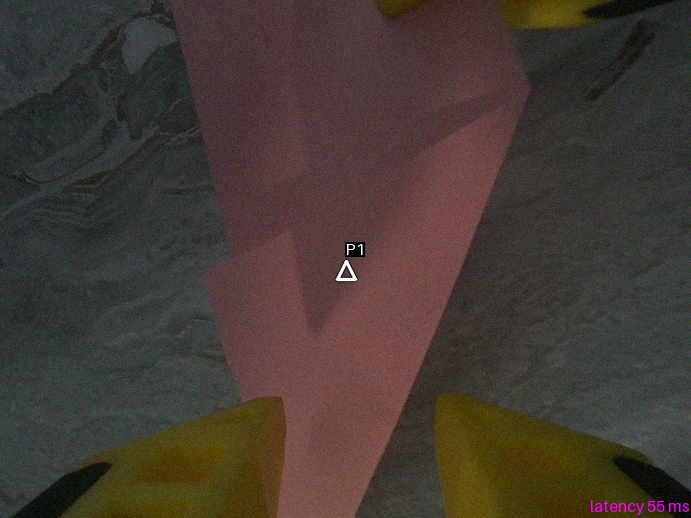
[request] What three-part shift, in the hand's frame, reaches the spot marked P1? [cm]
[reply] left: 0.3 cm, up: 1.5 cm, forward: 4.2 cm
